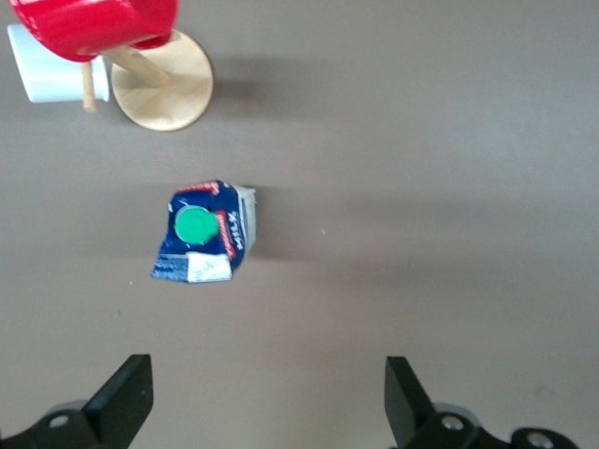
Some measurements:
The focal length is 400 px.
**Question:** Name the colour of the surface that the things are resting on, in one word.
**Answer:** grey

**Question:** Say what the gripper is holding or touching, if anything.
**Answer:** nothing

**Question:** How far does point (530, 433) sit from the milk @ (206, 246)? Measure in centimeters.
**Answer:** 27.9 cm.

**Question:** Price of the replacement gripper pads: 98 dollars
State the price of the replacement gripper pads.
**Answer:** 98 dollars

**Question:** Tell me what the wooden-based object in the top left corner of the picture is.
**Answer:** a mug rack with cups

